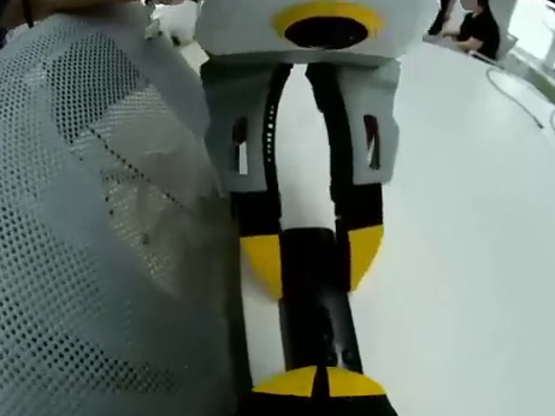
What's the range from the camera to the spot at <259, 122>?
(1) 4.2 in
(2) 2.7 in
1

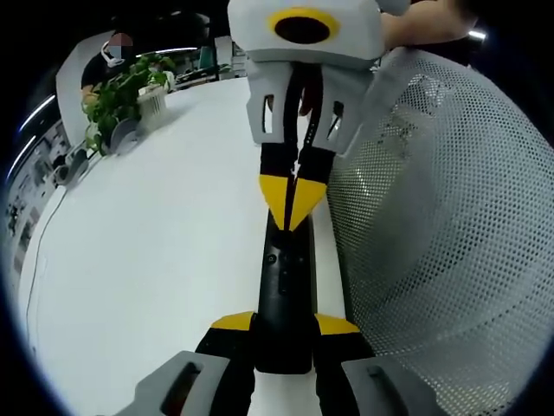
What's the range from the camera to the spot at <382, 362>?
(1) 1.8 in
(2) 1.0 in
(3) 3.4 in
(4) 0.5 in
1

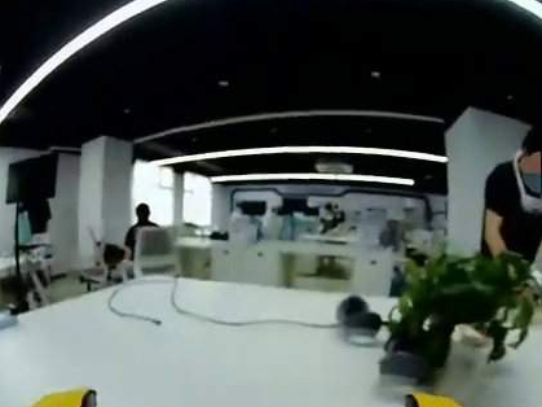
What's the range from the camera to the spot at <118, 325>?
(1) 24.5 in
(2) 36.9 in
1

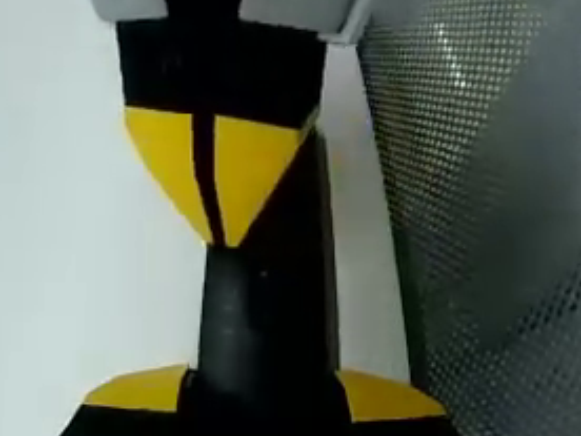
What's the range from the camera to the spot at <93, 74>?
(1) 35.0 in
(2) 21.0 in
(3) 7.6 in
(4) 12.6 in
3

